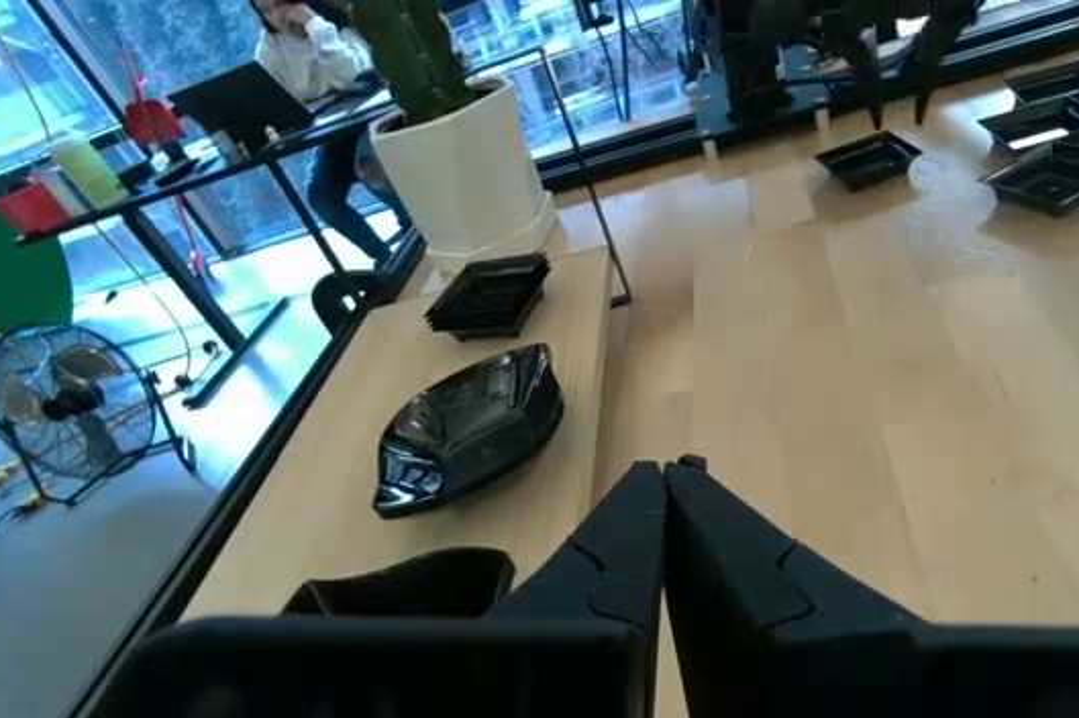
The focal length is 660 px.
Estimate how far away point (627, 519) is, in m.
0.08
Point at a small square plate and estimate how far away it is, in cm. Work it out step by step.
Location: (874, 160)
Endpoints: (833, 173), (912, 146)
Span in pixels = √((912 - 833)² + (173 - 146)²) = 83 px
Actual span ≈ 6.4 cm
Depth = focal length × actual span / span in pixels = 660 × 6.4 / 83 = 50.9 cm
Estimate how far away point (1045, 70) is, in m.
0.55
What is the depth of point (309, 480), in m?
0.37
